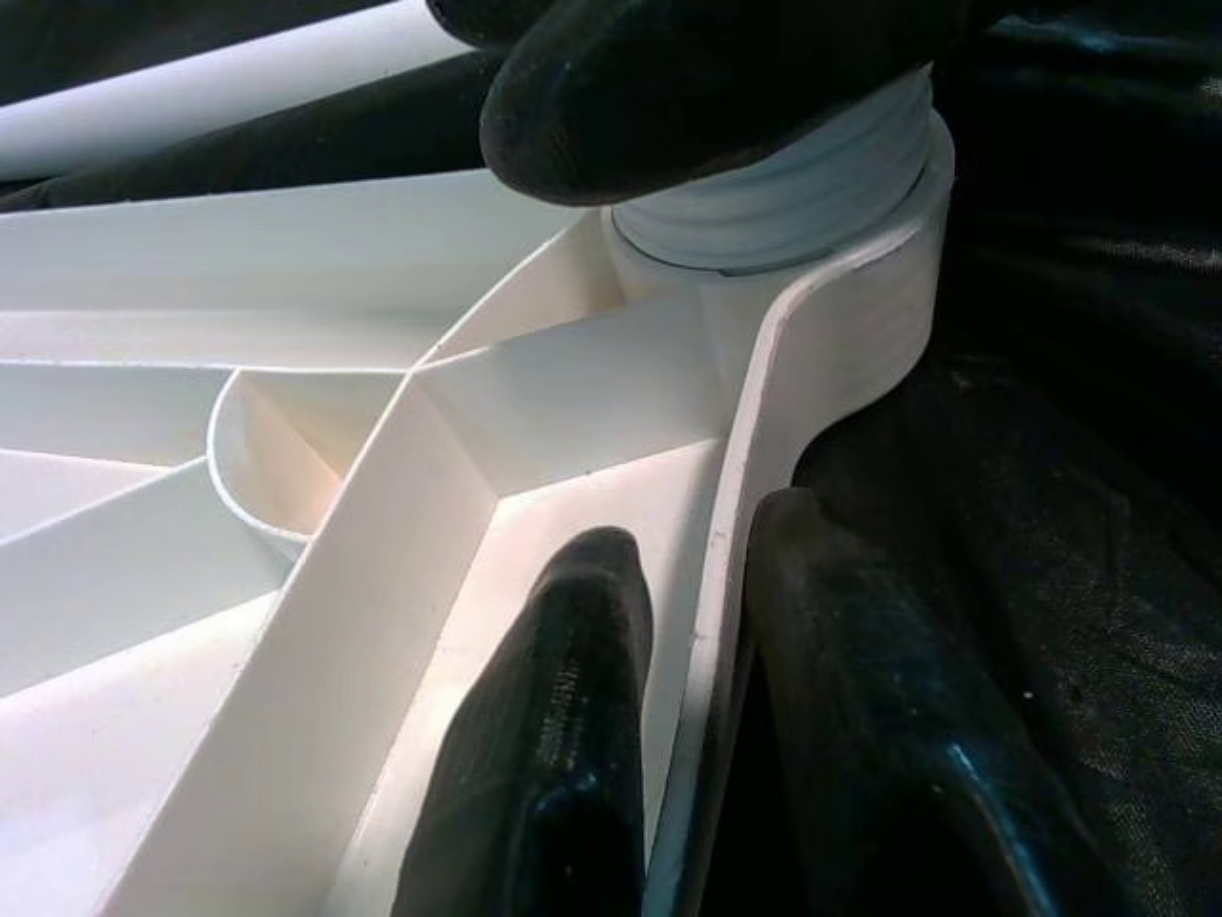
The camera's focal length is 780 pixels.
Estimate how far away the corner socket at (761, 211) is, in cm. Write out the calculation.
Actual size ≈ 4.7 cm
Edges: (654, 259), (935, 135)
Apparent size = √((935 - 654)² + (259 - 135)²) = 307 px
Distance from the camera = focal length × actual size / apparent size = 780 × 4.7 / 307 = 11.9 cm
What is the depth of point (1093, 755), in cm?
9.2
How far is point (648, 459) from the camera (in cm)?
14.9
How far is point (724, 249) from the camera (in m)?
0.122
